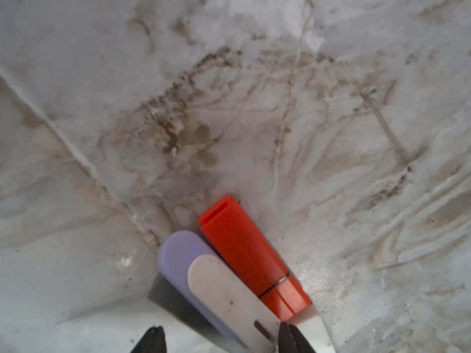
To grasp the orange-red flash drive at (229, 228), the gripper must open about 0.7 inches.
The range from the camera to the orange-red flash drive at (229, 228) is 3.7 inches.
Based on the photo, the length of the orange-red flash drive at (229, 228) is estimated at 2.2 inches.
